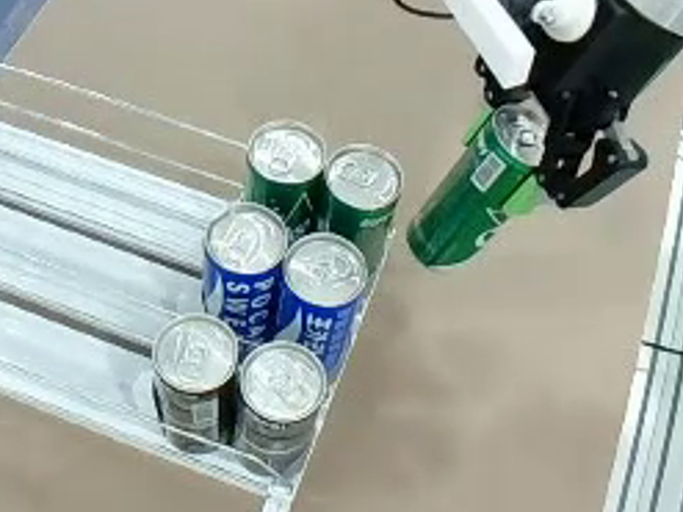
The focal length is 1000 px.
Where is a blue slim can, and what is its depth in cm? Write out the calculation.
Pixel: (324, 267)
Opposite edges: (284, 291), (358, 314)
Apparent size = sqrt((358 - 284)**2 + (314 - 291)**2) = 77 px
Actual size ~ 5.0 cm
Depth = focal length * actual size / apparent size = 1000 * 5.0 / 77 = 64.9 cm
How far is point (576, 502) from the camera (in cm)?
70.5
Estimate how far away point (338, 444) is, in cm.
70.8
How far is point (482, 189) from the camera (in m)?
0.633
